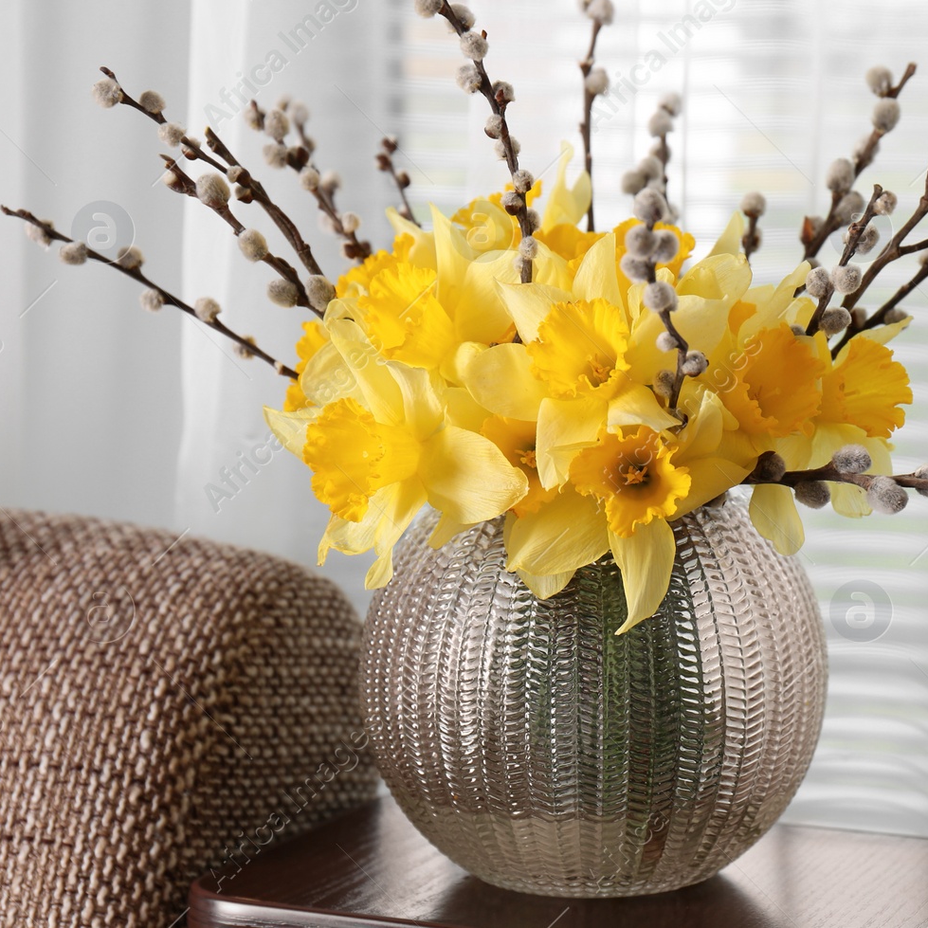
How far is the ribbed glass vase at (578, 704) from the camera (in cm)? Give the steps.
Endpoints: (360, 696), (826, 696)
Actual size ≈ 16.5 cm
Size in pixels = 826 - 360 = 466 px
Focal length ≈ 3310 px
Depth = focal length × actual size / size in pixels = 3310 × 16.5 / 466 = 117.2 cm
